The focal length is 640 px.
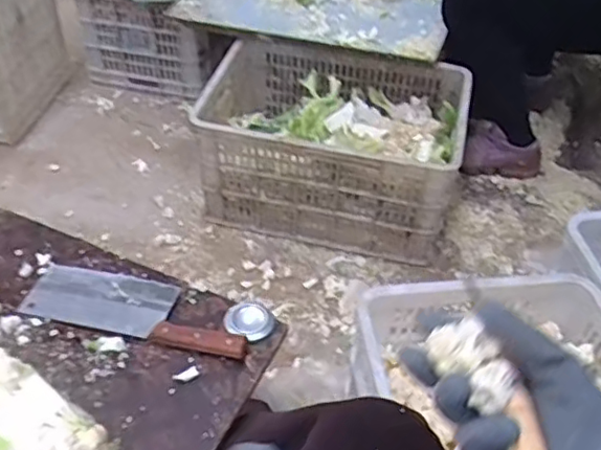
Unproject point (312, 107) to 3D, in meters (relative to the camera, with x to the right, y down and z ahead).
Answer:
(0.026, -0.252, 1.373)

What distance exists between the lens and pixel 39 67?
1728 mm

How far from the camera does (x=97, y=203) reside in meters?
1.500

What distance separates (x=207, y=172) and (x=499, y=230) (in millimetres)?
687

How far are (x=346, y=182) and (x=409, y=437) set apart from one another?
805 millimetres

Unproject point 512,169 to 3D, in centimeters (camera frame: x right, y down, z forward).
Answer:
(53.9, -14.2, 163.5)

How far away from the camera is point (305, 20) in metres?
1.491

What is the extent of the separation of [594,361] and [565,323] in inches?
3.54

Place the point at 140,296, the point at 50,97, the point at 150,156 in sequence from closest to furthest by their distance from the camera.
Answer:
the point at 140,296, the point at 150,156, the point at 50,97

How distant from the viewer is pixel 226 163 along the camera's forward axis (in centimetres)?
132.7

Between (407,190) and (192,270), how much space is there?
473 mm

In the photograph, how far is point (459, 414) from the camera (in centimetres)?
41.3

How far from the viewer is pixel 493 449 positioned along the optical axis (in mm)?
396

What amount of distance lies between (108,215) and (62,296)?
611 mm

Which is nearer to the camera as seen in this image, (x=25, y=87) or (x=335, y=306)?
(x=335, y=306)

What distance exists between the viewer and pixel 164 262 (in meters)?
1.359

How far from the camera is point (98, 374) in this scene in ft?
2.613

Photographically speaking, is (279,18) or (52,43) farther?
(52,43)

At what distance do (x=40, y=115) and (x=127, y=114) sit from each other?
230 mm

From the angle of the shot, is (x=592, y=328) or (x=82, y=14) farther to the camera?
(x=82, y=14)

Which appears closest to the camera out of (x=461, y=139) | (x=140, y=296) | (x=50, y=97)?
(x=140, y=296)

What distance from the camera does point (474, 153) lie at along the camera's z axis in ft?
5.528

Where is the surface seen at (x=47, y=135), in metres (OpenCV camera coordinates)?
(-0.667, -0.236, 1.697)
